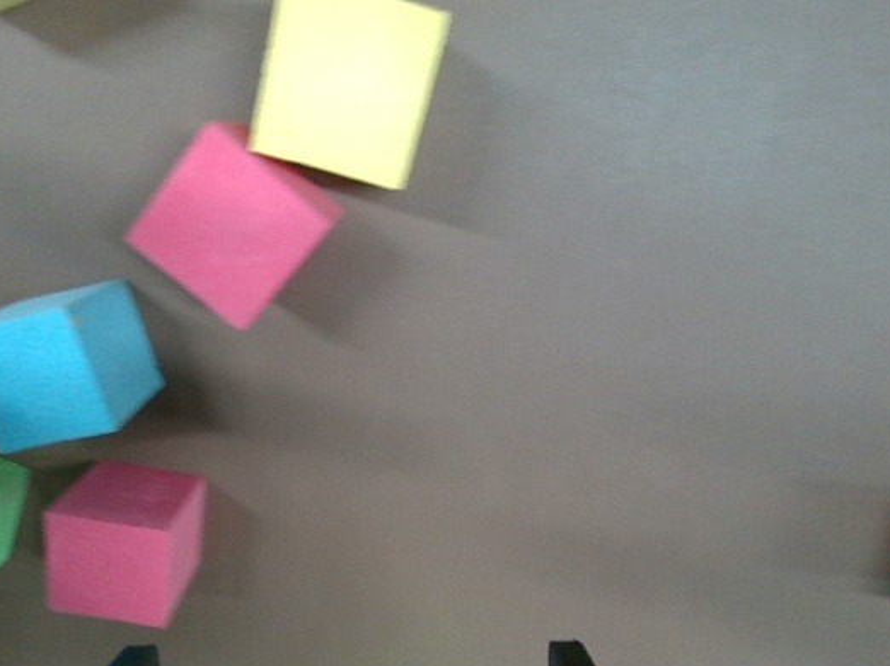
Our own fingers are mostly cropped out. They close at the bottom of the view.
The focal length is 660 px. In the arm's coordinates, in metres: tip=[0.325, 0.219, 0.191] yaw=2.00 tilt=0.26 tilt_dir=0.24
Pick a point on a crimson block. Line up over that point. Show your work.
Crimson block: pixel (125, 528)
Spot straight below the gripper: (392, 390)
Gap right in the picture ≈ -0.125 m
Gap up in the picture ≈ -0.049 m
Picture right, in the arm's axes = (cos(yaw), sin(yaw)) = (cos(2.00), sin(2.00)) = (-0.416, 0.909)
Picture up, in the arm's axes = (-sin(yaw), cos(yaw)) = (-0.909, -0.416)
Move = gap right × picture right + gap up × picture up = -0.125 × (-0.416, 0.909) + (-0.049) × (-0.909, -0.416) = (0.097, -0.093) m
Goal = tip + move = (0.325, 0.219) + (0.097, -0.093) = (0.422, 0.126) m
Length of the move = √(0.097² + (-0.093)²) = 0.134 m
Lined up already (within 0.02 m)? 0.134 ≥ 0.02, so no
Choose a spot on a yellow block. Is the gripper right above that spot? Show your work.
Yellow block: pixel (352, 63)
Spot straight below the gripper: (392, 390)
Gap right in the picture ≈ -0.010 m
Gap up in the picture ≈ 0.146 m
Picture right, in the arm's axes = (cos(yaw), sin(yaw)) = (cos(2.00), sin(2.00)) = (-0.416, 0.909)
Picture up, in the arm's axes = (-sin(yaw), cos(yaw)) = (-0.909, -0.416)
Move = gap right × picture right + gap up × picture up = -0.010 × (-0.416, 0.909) + 0.146 × (-0.909, -0.416) = (-0.129, -0.070) m
Goal = tip + move = (0.325, 0.219) + (-0.129, -0.070) = (0.196, 0.149) m
Length of the move = √((-0.129)² + (-0.070)²) = 0.147 m
Lined up (within 0.02 m)? 0.147 ≥ 0.02, so no
